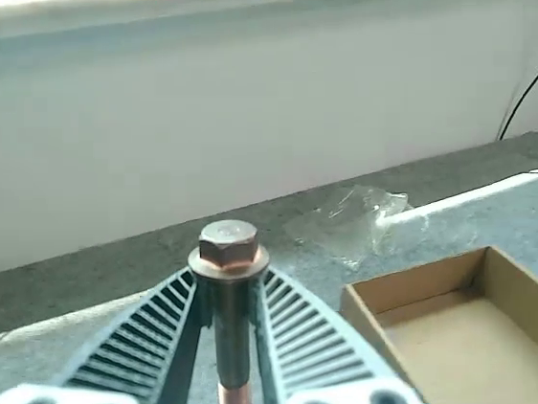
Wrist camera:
Wider than 1.1 inches? I mean the bolt @ (228, 241). Reply YES or NO.
NO
Please report the distance between the lens and the bolt @ (228, 241). (in inches)
4.6
